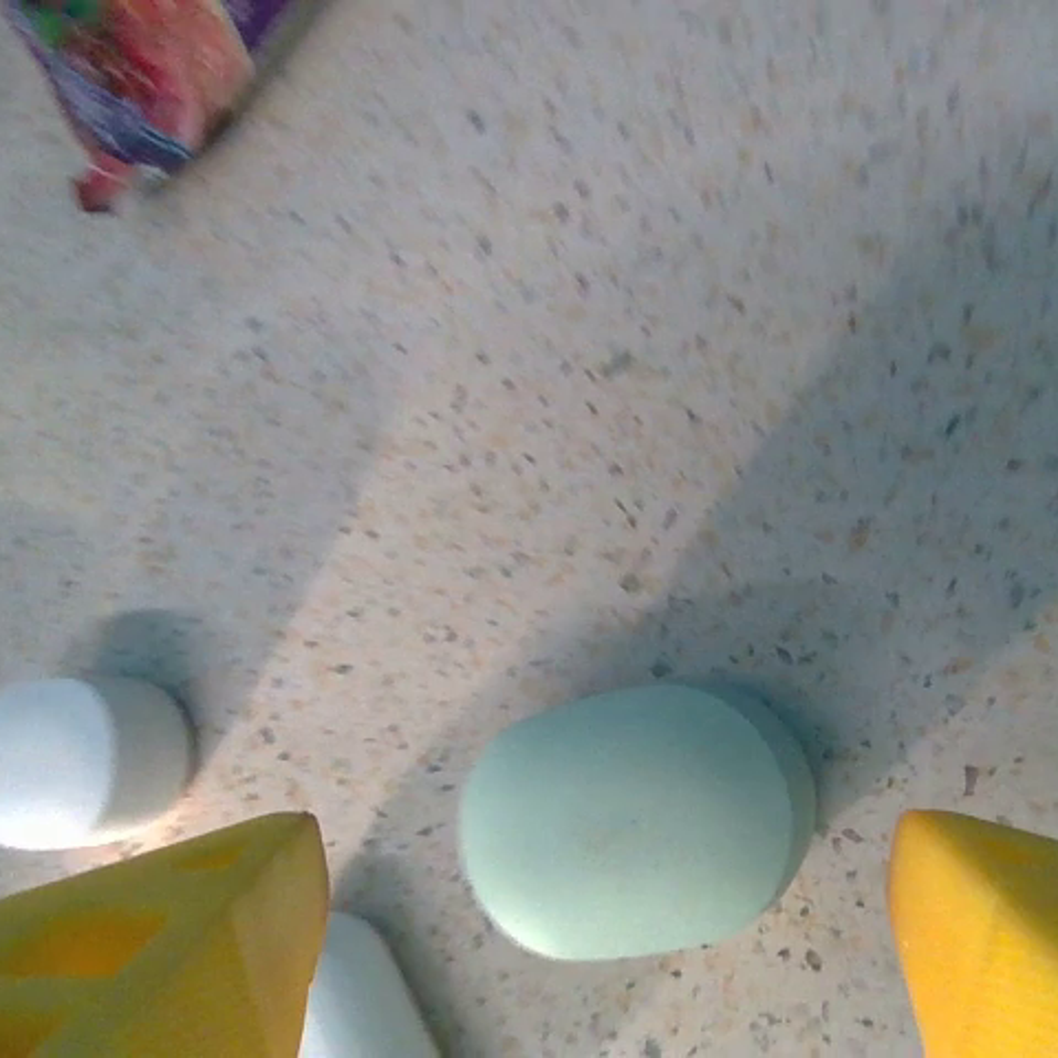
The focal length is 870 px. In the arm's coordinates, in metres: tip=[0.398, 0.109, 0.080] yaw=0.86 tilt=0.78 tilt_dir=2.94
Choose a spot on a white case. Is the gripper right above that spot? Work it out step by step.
White case: pixel (73, 761)
Spot straight below the gripper: (718, 820)
Gap right in the picture: about -0.154 m
Gap up in the picture: about 0.006 m
Picture right, in the arm's axes = (cos(yaw), sin(yaw)) = (cos(0.86), sin(0.86)) = (0.652, 0.758)
Picture up, in the arm's axes = (-sin(yaw), cos(yaw)) = (-0.758, 0.652)
Move = gap right * picture right + gap up * picture up = -0.154 * (0.652, 0.758) + 0.006 * (-0.758, 0.652) = (-0.105, -0.113) m
New position = tip + move = (0.398, 0.109) + (-0.105, -0.113) = (0.293, -0.004) m
Length of the move = sqrt((-0.105)^2 + (-0.113)^2) = 0.154 m
Lined up (within 0.02 m)? 0.154 >= 0.02, so no
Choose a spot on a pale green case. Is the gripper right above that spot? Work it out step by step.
Pale green case: pixel (635, 816)
Spot straight below the gripper: (718, 820)
Gap right in the picture: about -0.013 m
Gap up in the picture: about 0.000 m
Picture right, in the arm's axes = (cos(yaw), sin(yaw)) = (cos(0.86), sin(0.86)) = (0.652, 0.758)
Picture up, in the arm's axes = (-sin(yaw), cos(yaw)) = (-0.758, 0.652)
Move = gap right * picture right + gap up * picture up = -0.013 * (0.652, 0.758) + 0.000 * (-0.758, 0.652) = (-0.008, -0.010) m
New position = tip + move = (0.398, 0.109) + (-0.008, -0.010) = (0.390, 0.099) m
Length of the move = sqrt((-0.008)^2 + (-0.010)^2) = 0.013 m
Lined up (within 0.02 m)? 0.013 < 0.02, so yes
